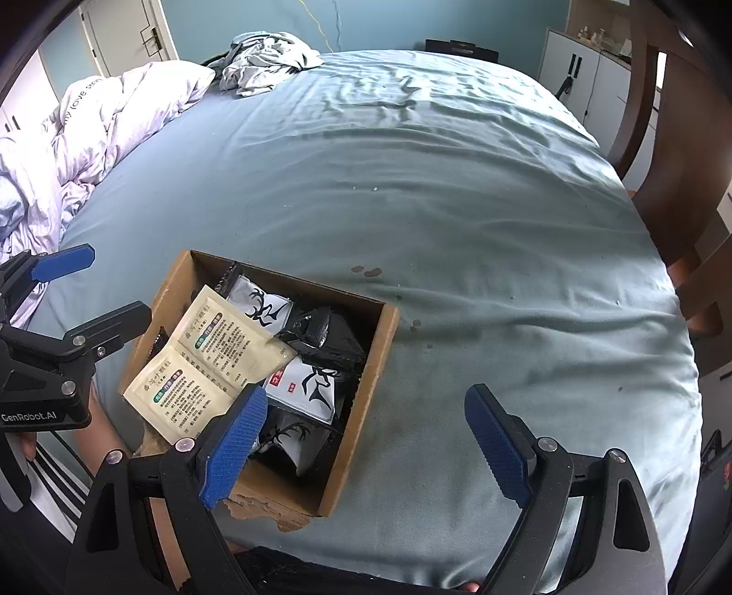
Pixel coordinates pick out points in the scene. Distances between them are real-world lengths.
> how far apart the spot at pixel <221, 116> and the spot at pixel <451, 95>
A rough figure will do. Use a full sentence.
The Euclidean distance from the spot at pixel <221, 116> to the spot at pixel <451, 95> measures 0.49 m.
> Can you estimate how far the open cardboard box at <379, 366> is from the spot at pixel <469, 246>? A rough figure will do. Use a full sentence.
The direct distance between the spot at pixel <469, 246> and the open cardboard box at <379, 366> works out to 0.17 m.
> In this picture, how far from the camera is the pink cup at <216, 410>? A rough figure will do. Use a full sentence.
I don't see a pink cup.
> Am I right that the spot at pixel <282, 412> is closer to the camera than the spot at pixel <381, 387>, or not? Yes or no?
Yes
